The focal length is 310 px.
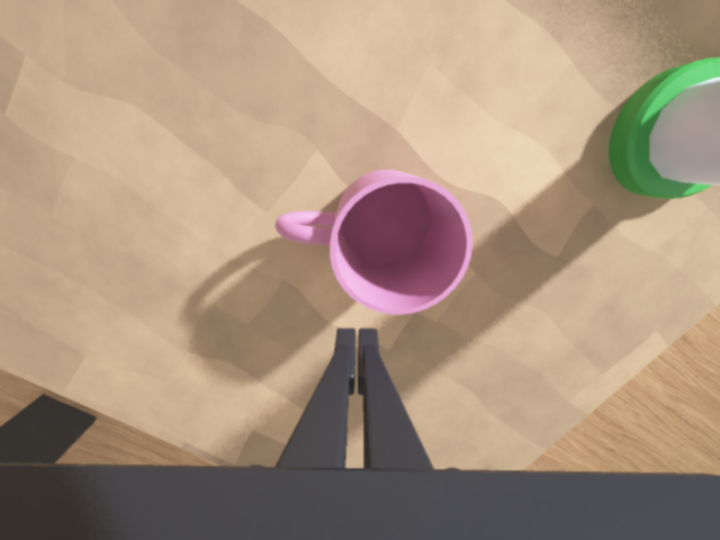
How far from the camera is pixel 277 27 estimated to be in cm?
20.5

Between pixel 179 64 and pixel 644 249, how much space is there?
1.259ft

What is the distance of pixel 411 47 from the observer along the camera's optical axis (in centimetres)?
21.1

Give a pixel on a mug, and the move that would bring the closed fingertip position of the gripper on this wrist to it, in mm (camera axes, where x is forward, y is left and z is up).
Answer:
[390,241], offset (124, -26, 50)

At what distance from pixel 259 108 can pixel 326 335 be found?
18.9cm

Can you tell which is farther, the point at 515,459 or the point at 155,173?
the point at 515,459

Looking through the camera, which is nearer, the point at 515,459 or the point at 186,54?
the point at 186,54

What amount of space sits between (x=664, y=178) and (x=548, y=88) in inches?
4.17

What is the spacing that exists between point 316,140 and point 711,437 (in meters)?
2.413

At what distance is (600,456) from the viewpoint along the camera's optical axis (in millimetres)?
1588

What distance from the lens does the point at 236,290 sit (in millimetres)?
267

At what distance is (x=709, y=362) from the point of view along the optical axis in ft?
4.622

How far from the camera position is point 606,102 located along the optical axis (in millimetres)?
226

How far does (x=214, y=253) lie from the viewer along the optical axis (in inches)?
10.06

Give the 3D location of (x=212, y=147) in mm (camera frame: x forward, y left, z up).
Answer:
(229, 108, 89)

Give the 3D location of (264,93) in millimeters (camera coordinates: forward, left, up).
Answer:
(218, 66, 122)

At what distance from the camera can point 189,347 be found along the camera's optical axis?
285 millimetres

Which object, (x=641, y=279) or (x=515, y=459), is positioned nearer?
(x=641, y=279)
